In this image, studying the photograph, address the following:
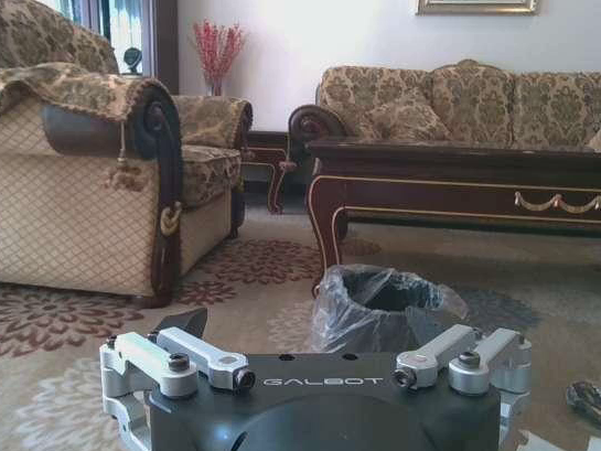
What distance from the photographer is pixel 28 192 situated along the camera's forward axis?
1230 mm

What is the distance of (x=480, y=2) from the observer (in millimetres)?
3036

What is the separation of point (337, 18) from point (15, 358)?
2994 mm

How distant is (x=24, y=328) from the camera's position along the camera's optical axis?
114.6cm

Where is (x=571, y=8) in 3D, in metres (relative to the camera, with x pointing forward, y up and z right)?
(2.983, 1.490, 1.856)

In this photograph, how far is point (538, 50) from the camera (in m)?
3.06

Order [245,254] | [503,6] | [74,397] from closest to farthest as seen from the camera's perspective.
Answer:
[74,397], [245,254], [503,6]

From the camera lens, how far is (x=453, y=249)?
2097mm

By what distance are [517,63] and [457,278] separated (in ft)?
7.13

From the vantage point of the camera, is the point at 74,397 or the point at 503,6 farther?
the point at 503,6

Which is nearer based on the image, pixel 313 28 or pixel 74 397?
pixel 74 397

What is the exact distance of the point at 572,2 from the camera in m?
2.98

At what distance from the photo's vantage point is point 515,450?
0.80 meters

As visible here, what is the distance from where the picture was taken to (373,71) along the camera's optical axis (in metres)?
2.97

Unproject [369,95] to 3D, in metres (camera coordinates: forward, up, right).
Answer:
(2.943, 0.883, 0.468)

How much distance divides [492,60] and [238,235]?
228.9 centimetres

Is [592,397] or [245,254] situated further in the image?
[245,254]

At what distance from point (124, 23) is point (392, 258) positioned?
8.358 ft

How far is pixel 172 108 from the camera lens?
121.3 cm

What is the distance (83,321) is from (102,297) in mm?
174

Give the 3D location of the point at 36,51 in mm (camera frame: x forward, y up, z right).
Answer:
(1483, 618, -934)

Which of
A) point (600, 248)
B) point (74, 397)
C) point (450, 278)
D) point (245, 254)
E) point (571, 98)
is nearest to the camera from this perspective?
point (74, 397)

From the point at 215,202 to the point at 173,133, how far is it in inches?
21.29
